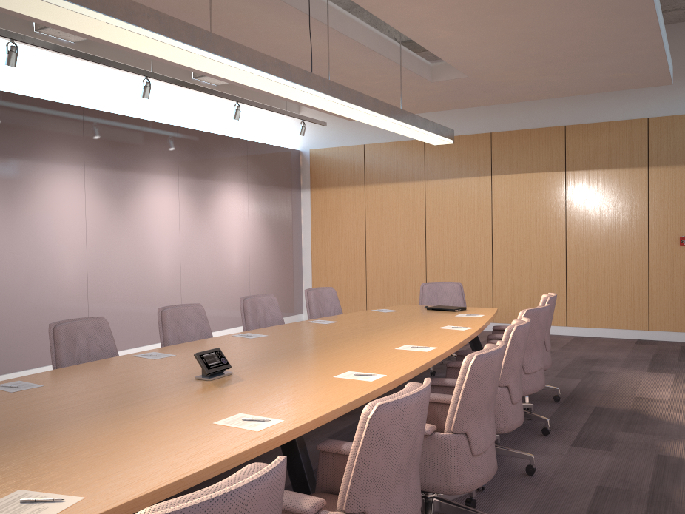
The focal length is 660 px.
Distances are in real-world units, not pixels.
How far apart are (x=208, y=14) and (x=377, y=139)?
6.42 meters

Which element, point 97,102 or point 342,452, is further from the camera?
point 97,102

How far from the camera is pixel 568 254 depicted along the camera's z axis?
31.2 feet

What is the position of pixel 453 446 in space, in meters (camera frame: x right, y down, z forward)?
(0.49, 0.84, 2.91)

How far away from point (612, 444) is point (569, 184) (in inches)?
220

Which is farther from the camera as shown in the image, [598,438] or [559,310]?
[559,310]

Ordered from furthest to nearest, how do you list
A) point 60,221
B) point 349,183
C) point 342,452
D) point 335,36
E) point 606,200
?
point 349,183
point 606,200
point 60,221
point 335,36
point 342,452

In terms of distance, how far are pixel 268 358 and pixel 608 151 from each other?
699 centimetres

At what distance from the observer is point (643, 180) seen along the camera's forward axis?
900 centimetres

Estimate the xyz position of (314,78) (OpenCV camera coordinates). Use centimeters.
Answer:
(-18, -115, 422)

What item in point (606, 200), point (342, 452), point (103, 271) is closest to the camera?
point (342, 452)

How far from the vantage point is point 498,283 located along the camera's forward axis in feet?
32.9

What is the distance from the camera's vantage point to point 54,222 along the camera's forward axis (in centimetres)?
726

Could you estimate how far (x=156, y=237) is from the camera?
28.2 feet

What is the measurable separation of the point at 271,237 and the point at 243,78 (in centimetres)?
720

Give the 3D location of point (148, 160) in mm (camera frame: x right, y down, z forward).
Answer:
(-2515, -1246, 8486)

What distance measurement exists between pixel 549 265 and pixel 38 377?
7713 millimetres

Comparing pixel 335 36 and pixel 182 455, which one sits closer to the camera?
pixel 182 455

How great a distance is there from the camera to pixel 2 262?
6723 mm

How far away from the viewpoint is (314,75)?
4227 millimetres

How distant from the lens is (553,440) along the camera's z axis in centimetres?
470

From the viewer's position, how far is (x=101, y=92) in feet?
27.0

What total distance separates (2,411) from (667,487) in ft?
11.6
